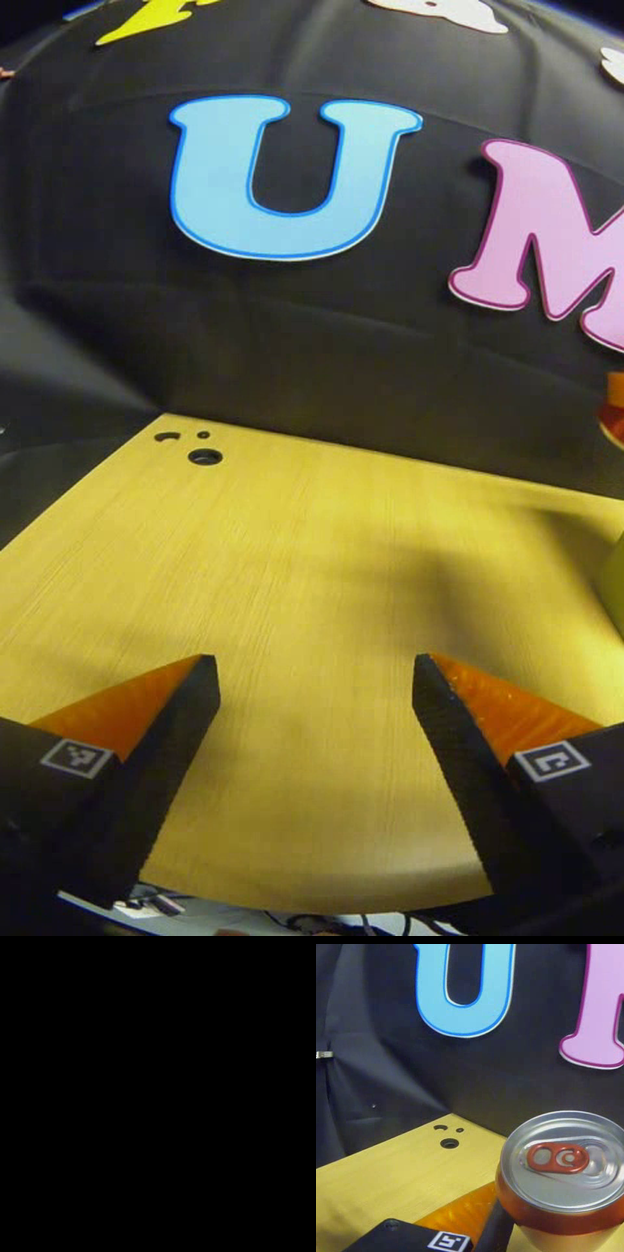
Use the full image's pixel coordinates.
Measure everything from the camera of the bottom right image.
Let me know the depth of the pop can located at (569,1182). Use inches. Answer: approximately 3.2 in
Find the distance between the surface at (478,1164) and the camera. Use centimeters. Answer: approximately 63.2 cm
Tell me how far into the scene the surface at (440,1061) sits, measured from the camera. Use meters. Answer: approximately 0.653 m
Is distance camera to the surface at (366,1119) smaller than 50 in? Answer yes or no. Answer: yes
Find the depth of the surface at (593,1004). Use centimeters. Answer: approximately 30.3 cm
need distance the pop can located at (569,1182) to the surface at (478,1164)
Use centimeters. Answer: approximately 57.6 cm
